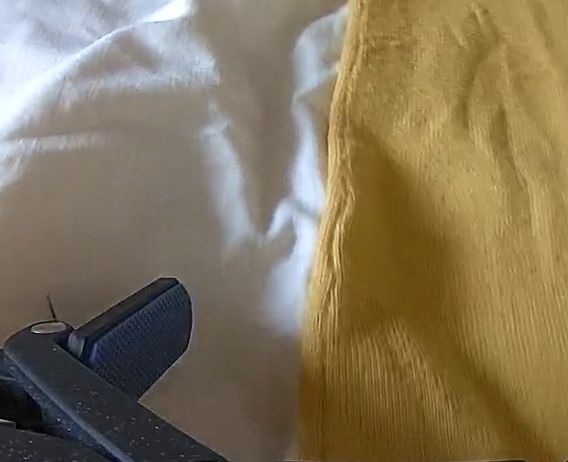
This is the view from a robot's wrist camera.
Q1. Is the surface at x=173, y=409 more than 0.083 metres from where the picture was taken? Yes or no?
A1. Yes

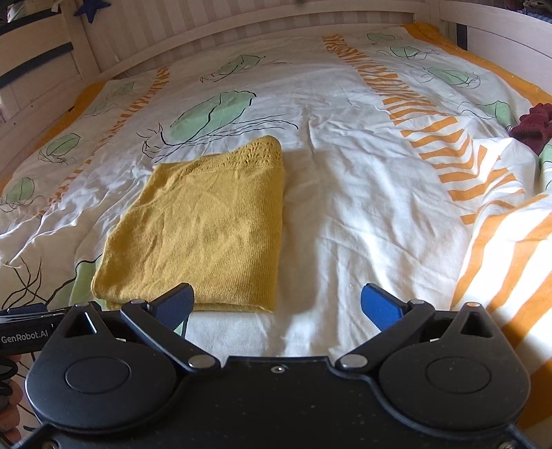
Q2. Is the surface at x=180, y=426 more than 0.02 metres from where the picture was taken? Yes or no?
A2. Yes

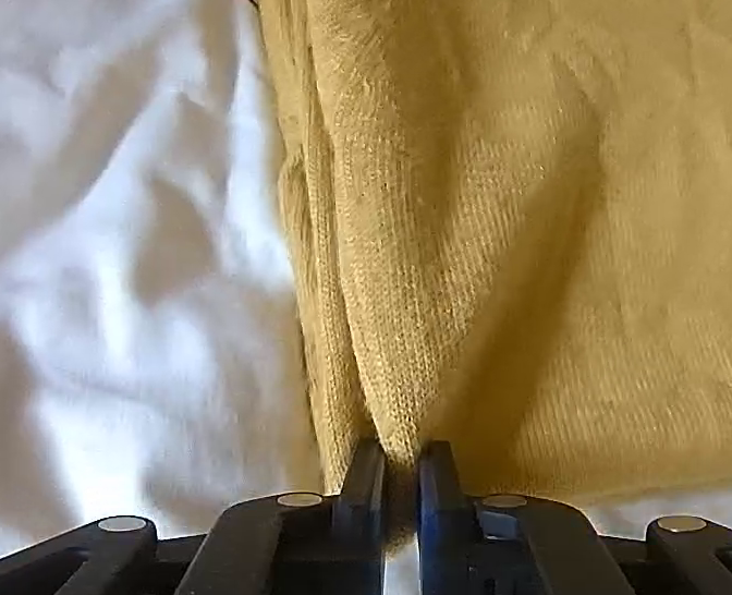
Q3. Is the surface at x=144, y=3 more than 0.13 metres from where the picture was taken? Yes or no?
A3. Yes

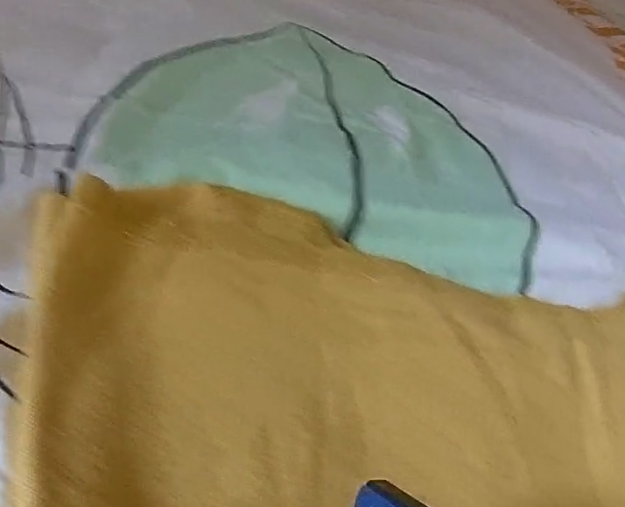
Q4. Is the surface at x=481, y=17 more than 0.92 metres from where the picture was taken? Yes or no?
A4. No

